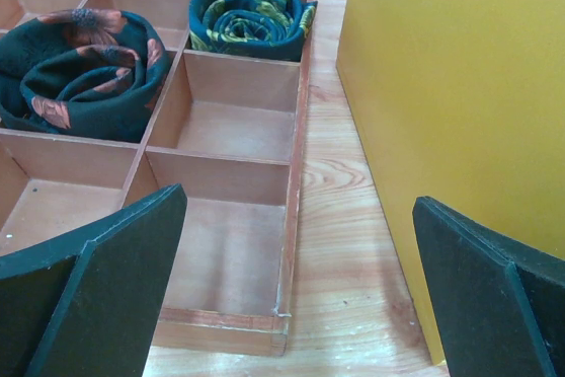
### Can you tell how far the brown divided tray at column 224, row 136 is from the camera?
28.5 cm

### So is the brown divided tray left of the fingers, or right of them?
Left

